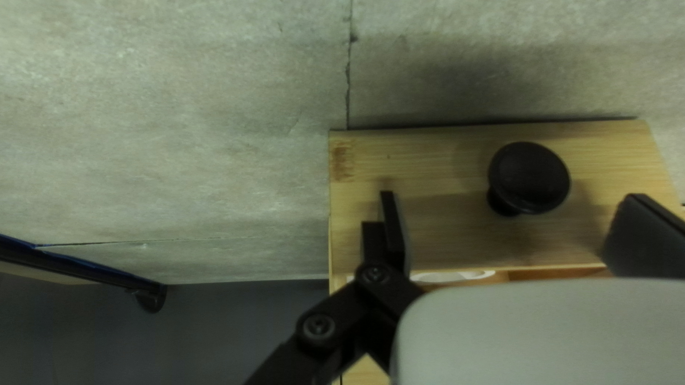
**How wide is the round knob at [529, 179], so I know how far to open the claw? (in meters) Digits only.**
0.032

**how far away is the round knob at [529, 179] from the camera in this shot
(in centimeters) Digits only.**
15.4

